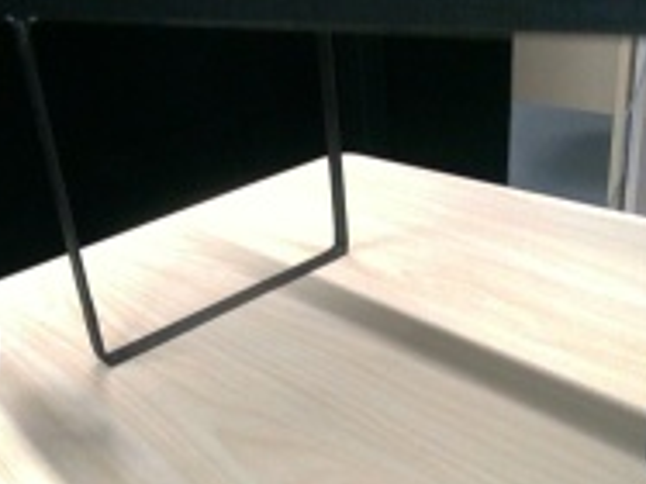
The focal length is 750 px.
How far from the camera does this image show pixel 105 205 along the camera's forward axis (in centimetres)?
105.1

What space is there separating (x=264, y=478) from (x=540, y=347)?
0.500ft

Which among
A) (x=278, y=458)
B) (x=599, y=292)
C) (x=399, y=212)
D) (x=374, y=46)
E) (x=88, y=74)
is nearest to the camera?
(x=278, y=458)

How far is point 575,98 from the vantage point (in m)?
1.815

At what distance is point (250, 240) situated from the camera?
51.6 centimetres

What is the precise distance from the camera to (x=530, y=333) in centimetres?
38.1

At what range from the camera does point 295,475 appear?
296 mm

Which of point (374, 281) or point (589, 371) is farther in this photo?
point (374, 281)

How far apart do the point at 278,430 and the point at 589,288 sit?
0.194 m

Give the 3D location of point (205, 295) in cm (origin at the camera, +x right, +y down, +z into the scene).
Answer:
(-7.1, 3.2, 44.5)

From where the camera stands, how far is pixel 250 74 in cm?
117.3

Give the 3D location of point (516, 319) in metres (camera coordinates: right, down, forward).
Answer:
(0.096, 0.040, 0.393)

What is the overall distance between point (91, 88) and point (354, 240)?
0.649 meters

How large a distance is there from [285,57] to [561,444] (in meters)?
0.989

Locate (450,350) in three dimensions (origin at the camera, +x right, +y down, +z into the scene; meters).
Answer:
(0.060, 0.053, 0.371)

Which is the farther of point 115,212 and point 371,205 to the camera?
point 115,212

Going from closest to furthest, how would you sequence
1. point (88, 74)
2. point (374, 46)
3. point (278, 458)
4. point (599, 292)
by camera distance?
1. point (278, 458)
2. point (599, 292)
3. point (88, 74)
4. point (374, 46)

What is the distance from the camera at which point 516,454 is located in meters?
0.300

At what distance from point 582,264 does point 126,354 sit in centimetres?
25.9

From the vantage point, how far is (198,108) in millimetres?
1125

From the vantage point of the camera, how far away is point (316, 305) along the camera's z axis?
0.425m

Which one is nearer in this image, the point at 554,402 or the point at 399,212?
the point at 554,402

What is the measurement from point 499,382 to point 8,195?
0.785 meters
